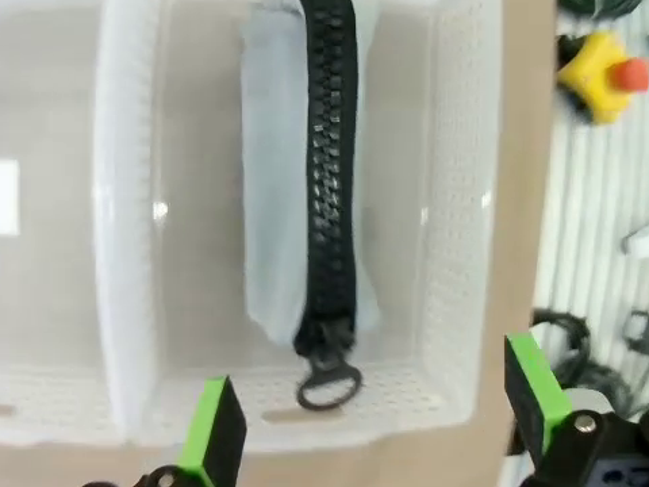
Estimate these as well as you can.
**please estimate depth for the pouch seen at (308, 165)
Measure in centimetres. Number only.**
23.0

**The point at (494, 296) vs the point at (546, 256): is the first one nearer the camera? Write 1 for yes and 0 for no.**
1

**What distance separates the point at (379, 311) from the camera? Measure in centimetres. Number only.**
34.9

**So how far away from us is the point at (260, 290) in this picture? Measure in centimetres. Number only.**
31.3

